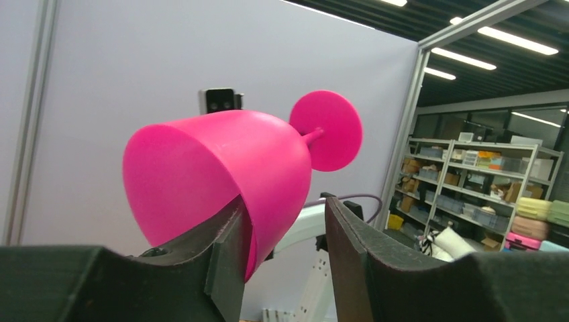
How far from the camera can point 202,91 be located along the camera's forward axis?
1.176 ft

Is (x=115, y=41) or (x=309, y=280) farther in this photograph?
(x=115, y=41)

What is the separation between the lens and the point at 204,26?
78.6 cm

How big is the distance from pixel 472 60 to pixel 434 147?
5.952 feet

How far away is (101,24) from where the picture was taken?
0.751 metres

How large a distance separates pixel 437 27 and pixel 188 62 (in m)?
2.982

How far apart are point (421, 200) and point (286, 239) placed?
5190 mm

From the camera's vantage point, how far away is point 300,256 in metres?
0.917

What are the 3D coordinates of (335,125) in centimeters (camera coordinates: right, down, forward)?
(4.1, -3.4, 26.0)

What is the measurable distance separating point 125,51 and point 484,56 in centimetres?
404.4

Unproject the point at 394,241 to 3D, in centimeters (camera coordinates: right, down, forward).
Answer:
(3.1, 2.3, 8.6)

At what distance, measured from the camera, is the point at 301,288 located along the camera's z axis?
929 mm

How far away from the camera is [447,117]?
16.547ft

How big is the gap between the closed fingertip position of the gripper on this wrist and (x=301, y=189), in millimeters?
16

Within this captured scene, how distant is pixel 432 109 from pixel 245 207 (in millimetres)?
6030

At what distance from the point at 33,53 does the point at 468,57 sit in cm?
413.9

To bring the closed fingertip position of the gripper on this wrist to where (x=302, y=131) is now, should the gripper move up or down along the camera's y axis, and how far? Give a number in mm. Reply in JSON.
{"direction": "up", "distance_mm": 49}

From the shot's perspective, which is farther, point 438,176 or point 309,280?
point 438,176

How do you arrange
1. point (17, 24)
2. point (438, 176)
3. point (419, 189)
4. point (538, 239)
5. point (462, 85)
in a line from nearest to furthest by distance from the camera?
point (17, 24)
point (538, 239)
point (462, 85)
point (438, 176)
point (419, 189)

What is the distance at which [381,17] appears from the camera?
9.862 ft

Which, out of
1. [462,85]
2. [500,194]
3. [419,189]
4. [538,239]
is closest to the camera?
[538,239]

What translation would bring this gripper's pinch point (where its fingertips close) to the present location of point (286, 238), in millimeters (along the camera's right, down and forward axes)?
(-5, 103, 324)

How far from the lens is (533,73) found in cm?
355.0

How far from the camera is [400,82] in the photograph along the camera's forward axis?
87.3 centimetres

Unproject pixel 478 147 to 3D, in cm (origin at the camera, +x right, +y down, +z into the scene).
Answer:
(274.9, -24.4, 417.2)

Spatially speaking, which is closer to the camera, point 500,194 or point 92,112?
point 92,112

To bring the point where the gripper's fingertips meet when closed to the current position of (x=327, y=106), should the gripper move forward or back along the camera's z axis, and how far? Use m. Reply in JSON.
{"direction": "forward", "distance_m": 0.110}
